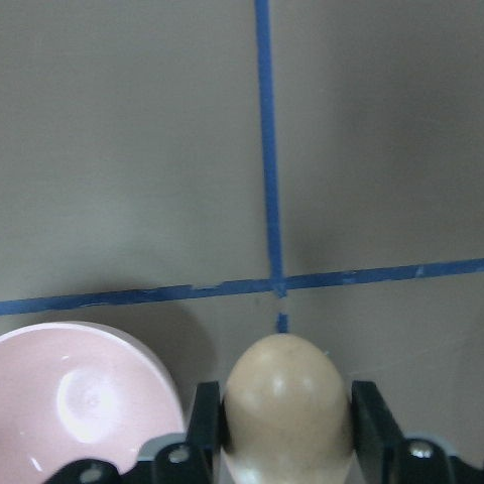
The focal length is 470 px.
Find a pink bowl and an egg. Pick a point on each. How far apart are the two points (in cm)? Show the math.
Pink bowl: pixel (49, 395), depth ~ 32.8 cm
Egg: pixel (287, 408), depth ~ 13.7 cm
Gap in the image plane ~ 16.4 cm
Depth gap = 32.8 - 13.7 = 19.1 cm
Total distance = sqrt(gap in the image plane**2 + depth gap**2) = sqrt(16.4**2 + 19.1**2) = 25.2 cm
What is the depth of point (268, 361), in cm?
14.7
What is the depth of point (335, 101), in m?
0.34
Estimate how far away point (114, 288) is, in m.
0.34
